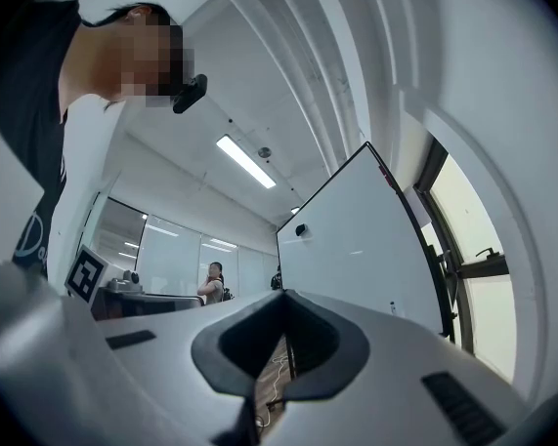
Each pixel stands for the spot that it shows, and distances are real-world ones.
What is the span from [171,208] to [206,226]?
84.5cm

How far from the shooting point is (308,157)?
2.696 m

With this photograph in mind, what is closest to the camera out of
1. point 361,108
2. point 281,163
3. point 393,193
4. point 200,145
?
point 393,193

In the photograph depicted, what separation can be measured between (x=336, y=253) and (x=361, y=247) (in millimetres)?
170

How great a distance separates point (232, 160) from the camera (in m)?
2.709

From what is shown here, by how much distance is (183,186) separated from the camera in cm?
282.5

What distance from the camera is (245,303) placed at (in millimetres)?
82

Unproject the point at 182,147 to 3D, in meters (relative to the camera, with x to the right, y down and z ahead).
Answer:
(-1.809, -1.382, 2.286)

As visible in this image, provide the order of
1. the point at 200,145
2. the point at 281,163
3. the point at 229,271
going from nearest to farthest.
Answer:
the point at 200,145 → the point at 281,163 → the point at 229,271

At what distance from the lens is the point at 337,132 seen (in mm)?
925

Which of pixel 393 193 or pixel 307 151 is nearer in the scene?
pixel 393 193

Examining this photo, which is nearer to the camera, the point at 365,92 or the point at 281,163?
the point at 365,92

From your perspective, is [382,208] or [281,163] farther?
[281,163]

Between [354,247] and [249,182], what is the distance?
119.02 inches

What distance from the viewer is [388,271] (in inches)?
20.20

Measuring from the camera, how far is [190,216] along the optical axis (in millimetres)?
2829

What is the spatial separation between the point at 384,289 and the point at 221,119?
274.8 centimetres

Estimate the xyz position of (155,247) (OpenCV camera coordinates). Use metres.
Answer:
(-2.108, 0.430, 2.109)

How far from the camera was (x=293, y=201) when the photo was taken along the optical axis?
4059 millimetres

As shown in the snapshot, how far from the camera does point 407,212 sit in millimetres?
463

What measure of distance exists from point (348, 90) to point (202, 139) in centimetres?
244.8

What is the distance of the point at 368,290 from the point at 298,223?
75.0 centimetres

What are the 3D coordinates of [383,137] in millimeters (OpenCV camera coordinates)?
(818, -673, 901)
